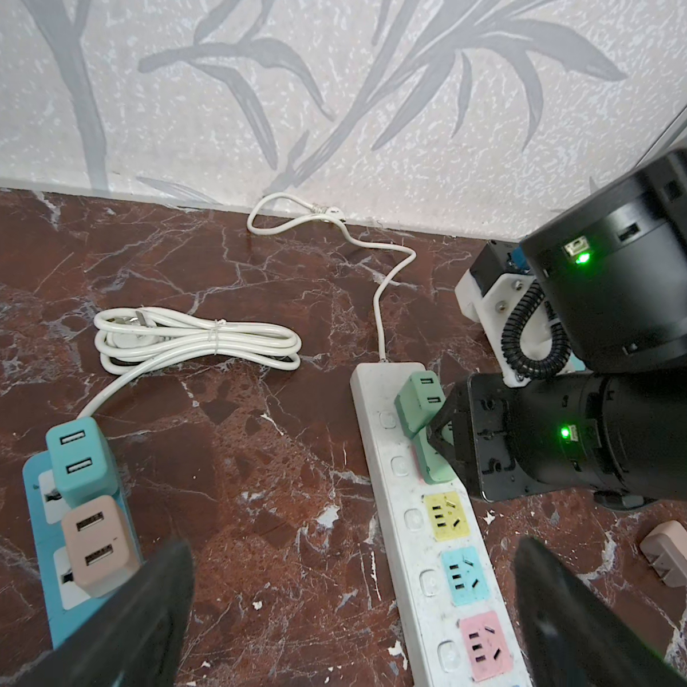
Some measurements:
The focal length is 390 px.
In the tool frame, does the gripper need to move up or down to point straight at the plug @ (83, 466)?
Down.
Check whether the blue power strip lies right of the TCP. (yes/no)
No.
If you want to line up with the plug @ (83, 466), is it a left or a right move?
Left.
